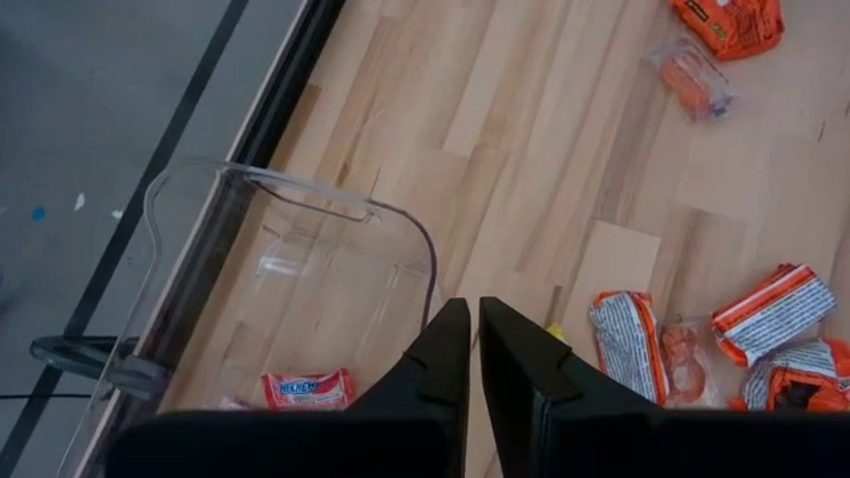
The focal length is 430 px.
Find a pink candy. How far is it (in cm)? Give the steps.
Position in the image: (308, 389)
Edge pixels: (263, 394), (351, 387)
Apparent size = √((351 − 263)² + (394 − 387)²) = 88 px
Real size ≈ 6.1 cm
Distance from the camera = focal length × real size ÷ apparent size = 430 × 6.1 ÷ 88 = 29.8 cm
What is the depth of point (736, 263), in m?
0.264
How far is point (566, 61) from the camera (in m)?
0.319
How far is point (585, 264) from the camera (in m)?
0.282
